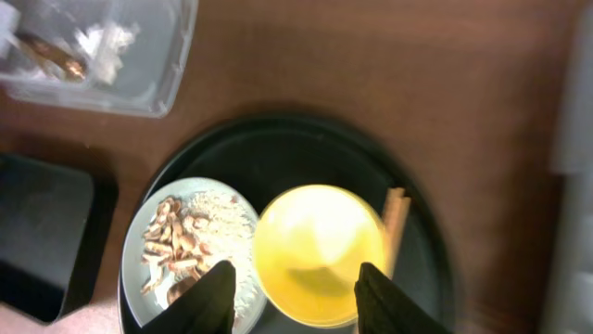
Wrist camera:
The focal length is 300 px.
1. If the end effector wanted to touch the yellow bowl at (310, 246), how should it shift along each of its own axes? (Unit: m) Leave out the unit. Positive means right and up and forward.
[0.016, -0.133, 0.176]
